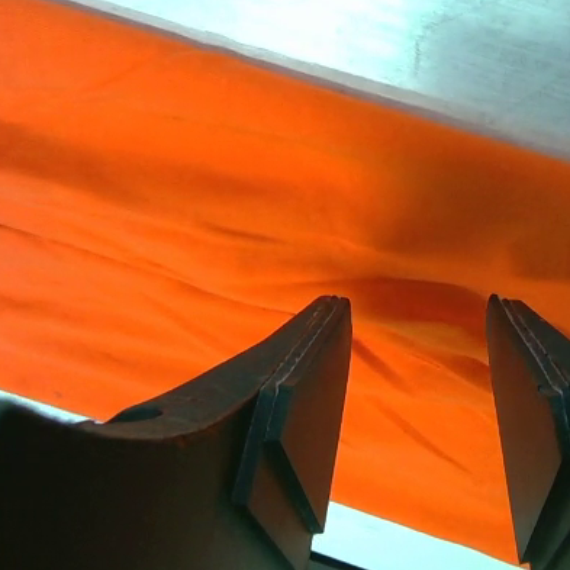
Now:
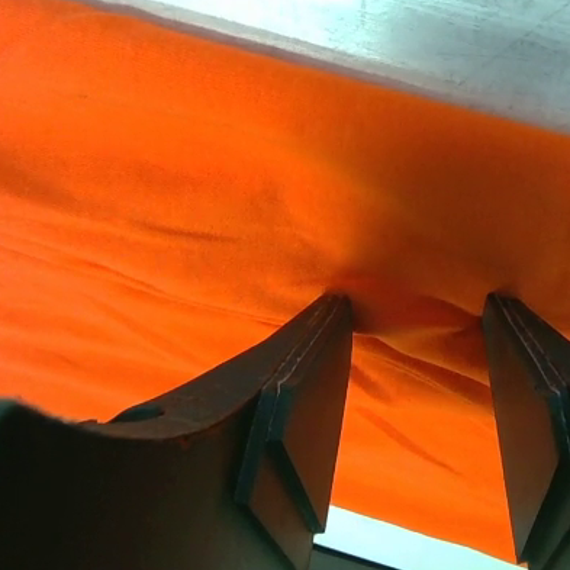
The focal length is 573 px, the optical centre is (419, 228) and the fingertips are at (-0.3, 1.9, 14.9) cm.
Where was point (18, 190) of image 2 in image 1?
[101, 196]
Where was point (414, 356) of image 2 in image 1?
[431, 352]
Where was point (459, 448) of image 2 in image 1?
[469, 445]
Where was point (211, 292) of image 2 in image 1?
[257, 290]
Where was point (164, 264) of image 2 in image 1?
[219, 263]
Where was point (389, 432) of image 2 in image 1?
[404, 428]
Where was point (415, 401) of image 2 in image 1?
[434, 394]
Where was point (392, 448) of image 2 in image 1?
[406, 445]
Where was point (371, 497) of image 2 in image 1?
[381, 496]
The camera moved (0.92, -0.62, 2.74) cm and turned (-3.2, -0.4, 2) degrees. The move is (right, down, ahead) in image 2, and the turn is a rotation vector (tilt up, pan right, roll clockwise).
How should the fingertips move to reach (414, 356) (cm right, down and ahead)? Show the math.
Same point in image 1: (431, 352)
Lens distortion: small
Without the rotation = (431, 352) rotated by (3.2, 0.4, -2) degrees = (439, 318)
Parallax in y = 318 - 356 = -38 px
Pixels from centre = 318 - 228 = 90 px
Depth = (focal length * move down - pixels from centre * move ahead) / parallax = (573 * (-0.62) - 90 * 2.74) / (-38) = (-355.26 - 246.6) / (-38) = -601.86 / (-38) = 15.8 cm
Right of the camera = (x - centre x) * depth / focal length = (414 - 419) * 15.8 / 573 = -0.1 cm
Down from the camera = (y - centre y) * depth / focal length = (356 - 228) * 15.8 / 573 = 3.5 cm
From the fingertips = (right, down, depth) - fingertips = (-0.1, 3.5, 15.8) - (-0.3, 1.9, 14.9) = (0.2, 1.6, 0.9) cm
Between the fingers? maybe
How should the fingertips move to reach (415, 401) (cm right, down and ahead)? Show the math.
Same point in image 1: (434, 394)
Lens distortion: small
Without the rotation = (434, 394) rotated by (3.2, 0.4, -2) degrees = (443, 359)
Parallax in y = 359 - 401 = -42 px
Pixels from centre = 359 - 228 = 131 px
Depth = (focal length * move down - pixels from centre * move ahead) / parallax = (573 * (-0.62) - 131 * 2.74) / (-42) = (-355.26 - 358.94) / (-42) = -714.2 / (-42) = 17.0 cm
Right of the camera = (x - centre x) * depth / focal length = (415 - 419) * 17.0 / 573 = -0.1 cm
Down from the camera = (y - centre y) * depth / focal length = (401 - 228) * 17.0 / 573 = 5.1 cm
From the fingertips = (right, down, depth) - fingertips = (-0.1, 5.1, 17.0) - (-0.3, 1.9, 14.9) = (0.2, 3.2, 2.1) cm
Between the fingers? no
